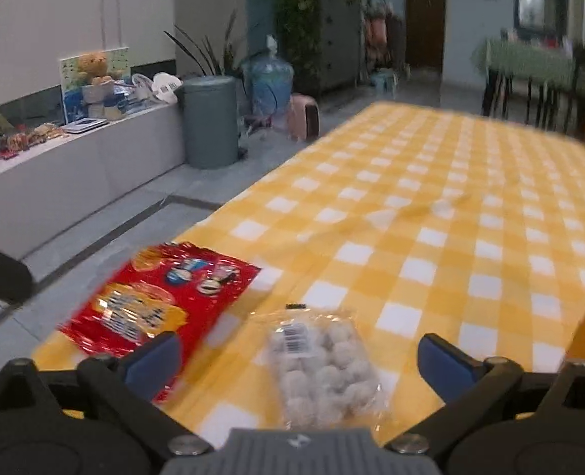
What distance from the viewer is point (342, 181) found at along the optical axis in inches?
17.86

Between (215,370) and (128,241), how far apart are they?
1028mm

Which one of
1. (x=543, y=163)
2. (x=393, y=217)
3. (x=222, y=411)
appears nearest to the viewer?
(x=222, y=411)

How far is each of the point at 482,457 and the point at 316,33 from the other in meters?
3.10

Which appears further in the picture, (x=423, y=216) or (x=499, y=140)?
(x=499, y=140)

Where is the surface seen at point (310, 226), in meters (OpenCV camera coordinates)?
(0.017, -0.011, 0.357)

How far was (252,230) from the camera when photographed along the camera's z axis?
349 millimetres

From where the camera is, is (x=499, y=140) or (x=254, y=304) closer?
(x=254, y=304)

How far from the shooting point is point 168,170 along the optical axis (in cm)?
164.4

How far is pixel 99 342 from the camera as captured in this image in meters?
0.20

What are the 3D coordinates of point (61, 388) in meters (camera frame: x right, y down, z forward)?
(-0.055, 0.035, 0.072)

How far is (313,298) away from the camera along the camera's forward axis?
0.869 ft

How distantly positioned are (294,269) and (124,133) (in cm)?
132.5

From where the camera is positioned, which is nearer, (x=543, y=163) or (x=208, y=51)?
(x=543, y=163)

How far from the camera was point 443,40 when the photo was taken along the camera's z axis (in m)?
4.36

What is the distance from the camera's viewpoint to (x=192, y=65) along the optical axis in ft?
6.28

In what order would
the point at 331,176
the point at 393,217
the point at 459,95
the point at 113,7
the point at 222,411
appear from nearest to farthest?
the point at 222,411 < the point at 393,217 < the point at 331,176 < the point at 113,7 < the point at 459,95

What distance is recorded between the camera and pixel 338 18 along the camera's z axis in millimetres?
2944

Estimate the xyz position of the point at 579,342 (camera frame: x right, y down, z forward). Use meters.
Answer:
(0.165, 0.060, 0.166)

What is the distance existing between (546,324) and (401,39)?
557.4 cm

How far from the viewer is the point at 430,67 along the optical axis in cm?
468.5

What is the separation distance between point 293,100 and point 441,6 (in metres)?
3.81

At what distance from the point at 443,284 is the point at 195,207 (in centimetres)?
115.3
